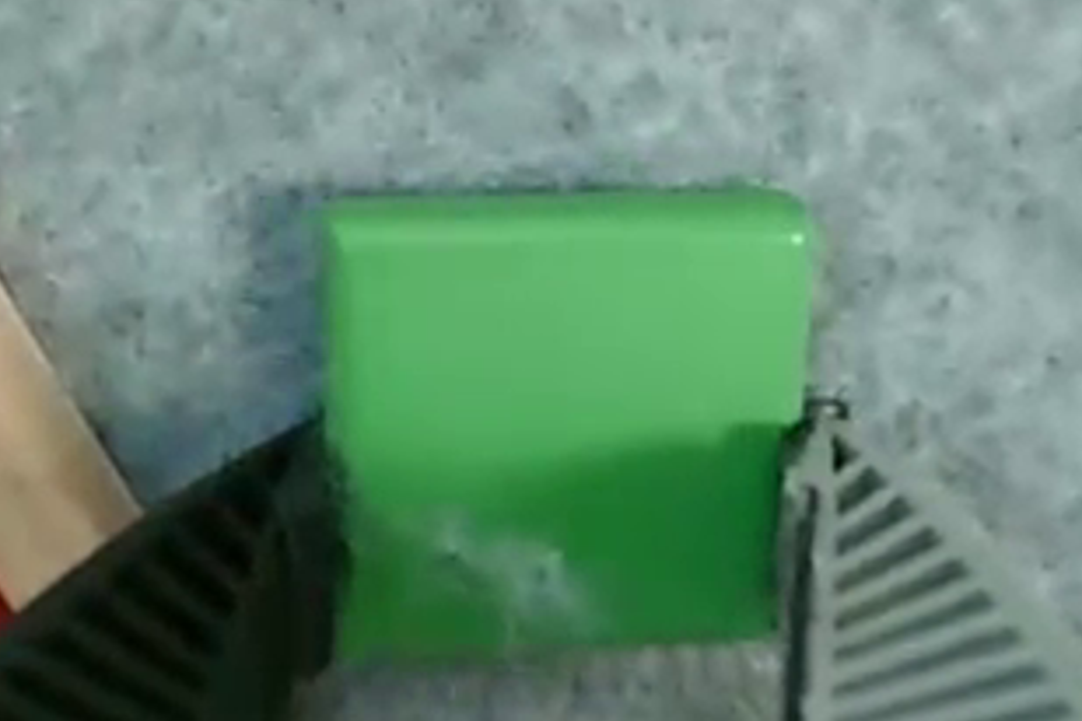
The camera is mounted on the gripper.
| the green square located at x=569, y=372 grasp width | 3.4 cm |
